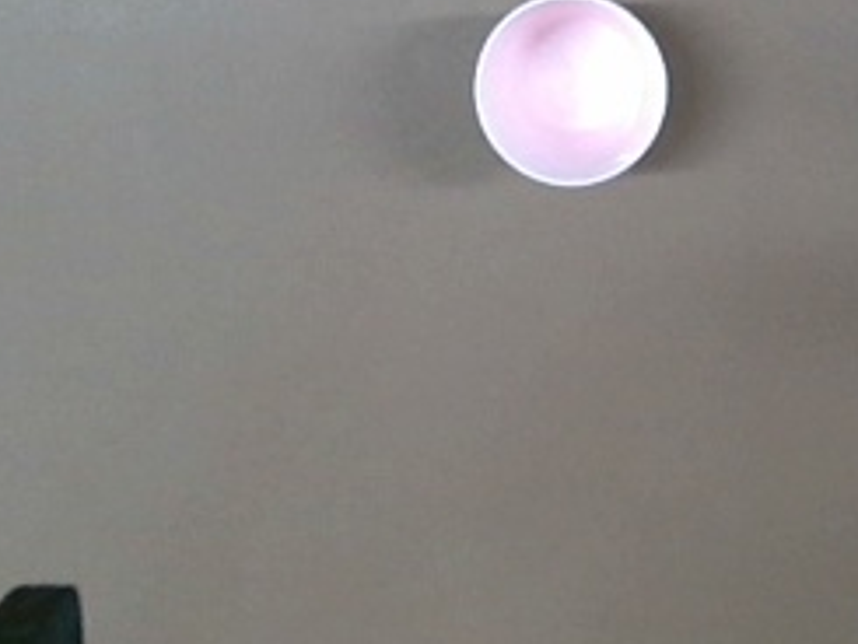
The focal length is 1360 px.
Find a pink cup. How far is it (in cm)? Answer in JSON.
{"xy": [569, 82], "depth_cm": 61.2}
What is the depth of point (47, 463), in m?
0.652
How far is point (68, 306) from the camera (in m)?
0.641
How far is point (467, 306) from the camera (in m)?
0.639
